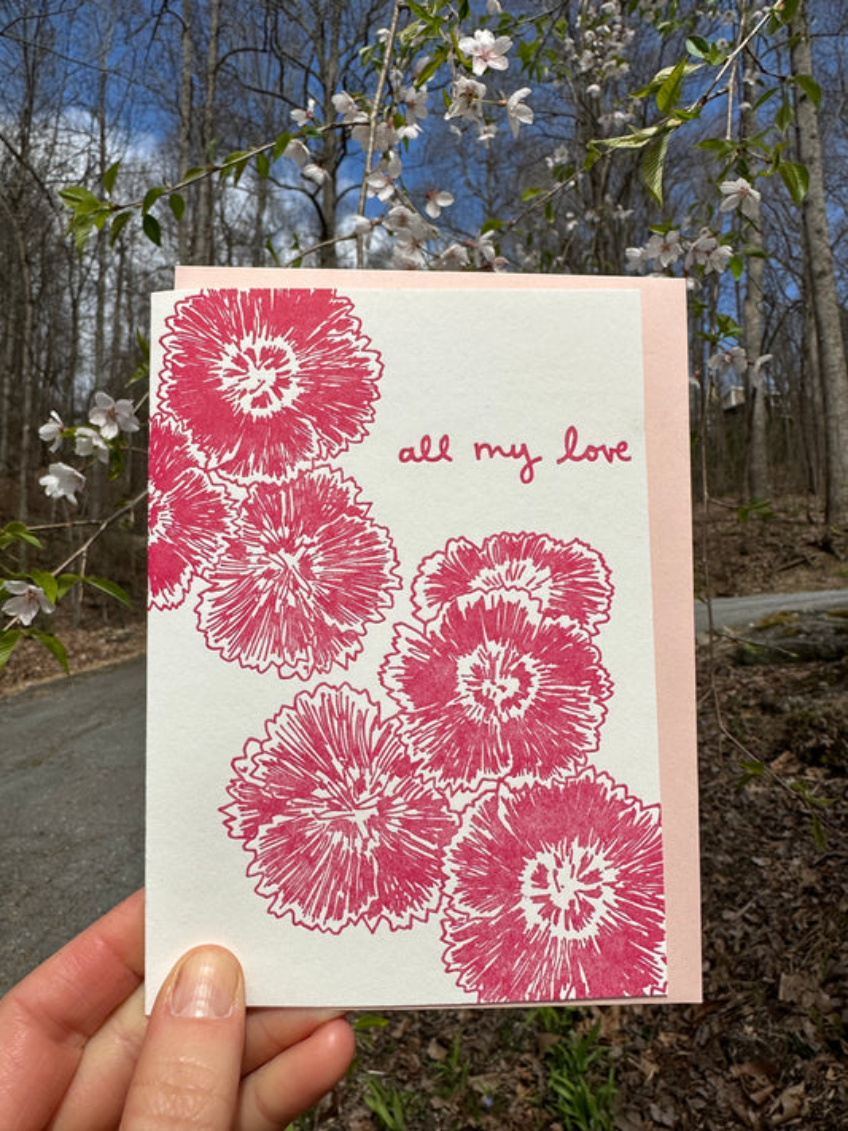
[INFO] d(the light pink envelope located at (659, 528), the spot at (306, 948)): 3.7 inches
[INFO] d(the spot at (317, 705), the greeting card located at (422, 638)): 0.8 inches
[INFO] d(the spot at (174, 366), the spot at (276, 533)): 1.4 inches
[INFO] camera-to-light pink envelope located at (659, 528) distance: 6.0 inches
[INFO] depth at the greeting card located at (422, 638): 5.8 inches
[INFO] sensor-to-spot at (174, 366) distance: 5.9 inches
